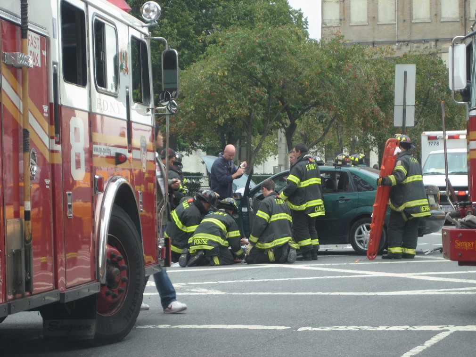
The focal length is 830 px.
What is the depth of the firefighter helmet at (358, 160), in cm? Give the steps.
Edges: (350, 158), (365, 158)
Actual span ≈ 30.3 cm
Apparent span = 365 − 350 = 15 px
Distance from the camera = focal length × actual span ÷ apparent span = 830 × 30.3 ÷ 15 = 1676.6 cm
